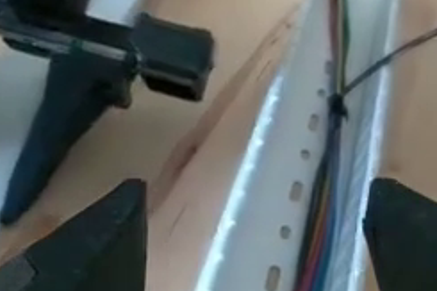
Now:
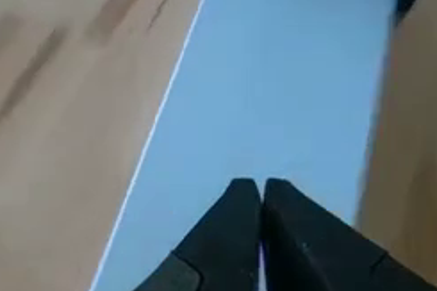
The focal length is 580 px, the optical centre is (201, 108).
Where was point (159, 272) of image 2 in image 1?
on the gripper
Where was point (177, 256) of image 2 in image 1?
on the gripper
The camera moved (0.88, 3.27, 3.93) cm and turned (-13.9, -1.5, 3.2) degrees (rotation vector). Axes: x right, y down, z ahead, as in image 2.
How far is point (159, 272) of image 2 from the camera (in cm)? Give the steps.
Match in image 1: it moves with the camera, so can't triangulate
Depth ≈ 7.0 cm
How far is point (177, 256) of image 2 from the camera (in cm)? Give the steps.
Match in image 1: it moves with the camera, so can't triangulate
Depth ≈ 7.4 cm
